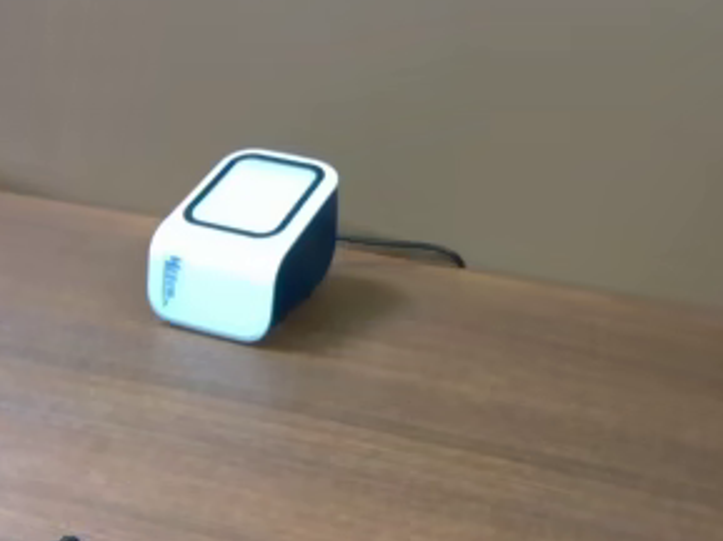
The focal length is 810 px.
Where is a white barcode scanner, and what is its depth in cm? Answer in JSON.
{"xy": [243, 244], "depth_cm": 49.5}
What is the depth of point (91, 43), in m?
0.637
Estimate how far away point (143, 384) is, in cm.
45.6
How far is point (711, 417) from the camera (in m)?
0.487
